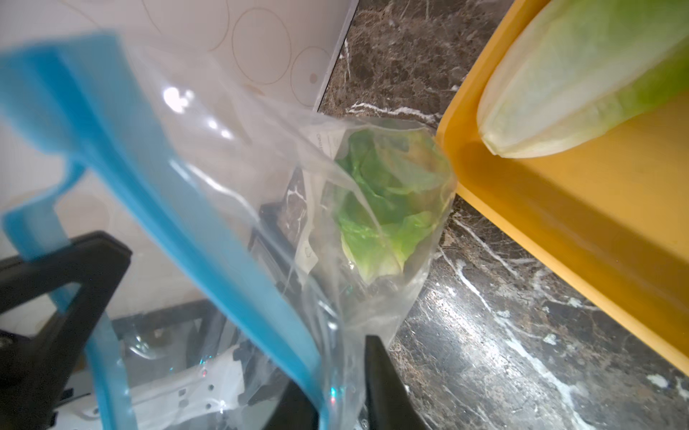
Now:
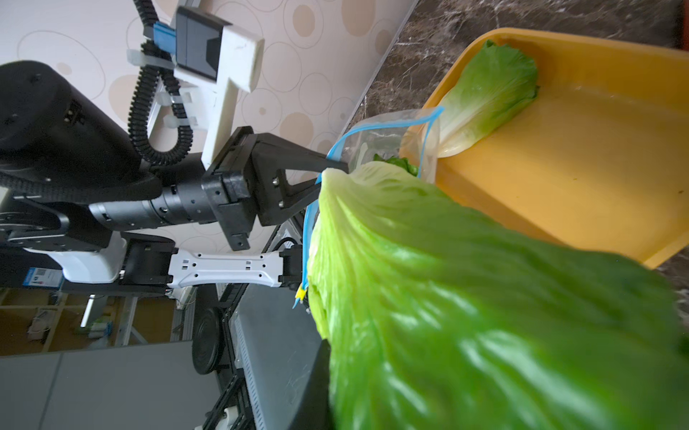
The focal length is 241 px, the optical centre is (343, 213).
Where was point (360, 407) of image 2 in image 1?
moved
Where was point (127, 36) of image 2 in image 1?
out of view
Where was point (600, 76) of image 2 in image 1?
out of view
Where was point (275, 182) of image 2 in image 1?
moved
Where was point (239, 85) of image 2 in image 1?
moved
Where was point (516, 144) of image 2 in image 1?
out of view
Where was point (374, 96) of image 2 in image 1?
[361, 40]
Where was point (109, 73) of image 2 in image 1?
out of view
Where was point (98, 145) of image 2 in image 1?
moved
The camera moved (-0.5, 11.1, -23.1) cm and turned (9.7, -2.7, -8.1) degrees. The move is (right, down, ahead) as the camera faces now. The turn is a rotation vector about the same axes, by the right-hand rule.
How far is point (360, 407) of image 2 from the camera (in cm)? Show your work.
In image 1: it moved, so can't triangulate
Depth ≈ 6.0 cm
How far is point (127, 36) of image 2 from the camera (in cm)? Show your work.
In image 1: out of view, so can't triangulate
Depth ≈ 44.9 cm
